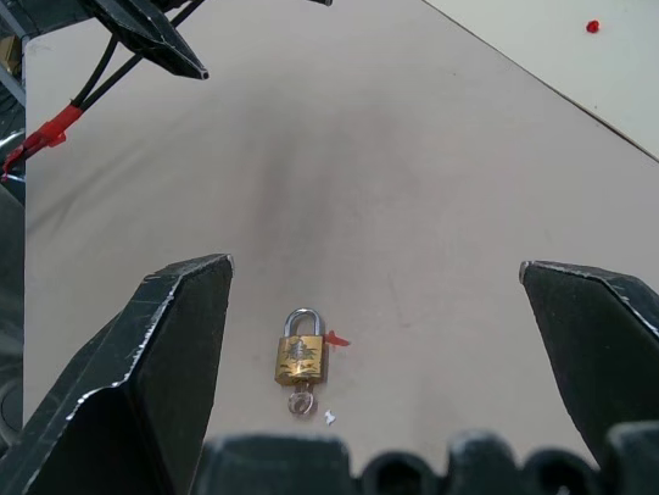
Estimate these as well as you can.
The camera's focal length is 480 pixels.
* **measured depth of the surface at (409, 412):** 216 mm
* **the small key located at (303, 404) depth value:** 228 mm
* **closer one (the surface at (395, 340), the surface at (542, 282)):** The surface at (542, 282)
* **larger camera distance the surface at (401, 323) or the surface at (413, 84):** The surface at (413, 84)
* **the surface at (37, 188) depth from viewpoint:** 386 mm
